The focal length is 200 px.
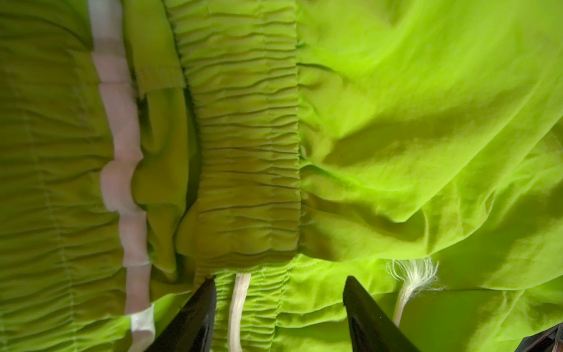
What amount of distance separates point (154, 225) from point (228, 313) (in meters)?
0.054

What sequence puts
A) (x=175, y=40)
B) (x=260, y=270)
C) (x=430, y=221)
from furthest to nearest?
(x=430, y=221), (x=260, y=270), (x=175, y=40)

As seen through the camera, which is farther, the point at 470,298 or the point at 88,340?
the point at 470,298

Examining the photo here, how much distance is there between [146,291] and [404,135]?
5.77 inches

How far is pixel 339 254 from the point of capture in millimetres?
100

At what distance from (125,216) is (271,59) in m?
0.086

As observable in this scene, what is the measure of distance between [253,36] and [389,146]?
0.080 metres

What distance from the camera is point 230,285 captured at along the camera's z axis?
9.6 centimetres

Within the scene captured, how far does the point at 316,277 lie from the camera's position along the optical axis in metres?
0.126

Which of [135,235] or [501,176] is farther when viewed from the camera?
[501,176]

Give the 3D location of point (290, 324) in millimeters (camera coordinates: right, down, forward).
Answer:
(5, 80, 117)

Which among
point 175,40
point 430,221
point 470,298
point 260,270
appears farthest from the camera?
point 470,298

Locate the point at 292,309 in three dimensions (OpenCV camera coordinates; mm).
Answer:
(7, 73, 118)

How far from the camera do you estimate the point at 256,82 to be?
8.2cm

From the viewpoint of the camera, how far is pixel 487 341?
0.143 meters

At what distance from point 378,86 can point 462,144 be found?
5.5cm

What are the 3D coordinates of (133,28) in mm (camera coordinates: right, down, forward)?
(-52, -49, 70)

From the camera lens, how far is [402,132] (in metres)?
0.107

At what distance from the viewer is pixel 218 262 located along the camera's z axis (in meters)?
0.088

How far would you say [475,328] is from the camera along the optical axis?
5.59 inches

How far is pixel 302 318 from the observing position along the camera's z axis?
0.121 metres

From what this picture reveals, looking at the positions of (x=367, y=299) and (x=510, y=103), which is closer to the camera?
(x=367, y=299)

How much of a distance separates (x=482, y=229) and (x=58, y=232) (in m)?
0.256
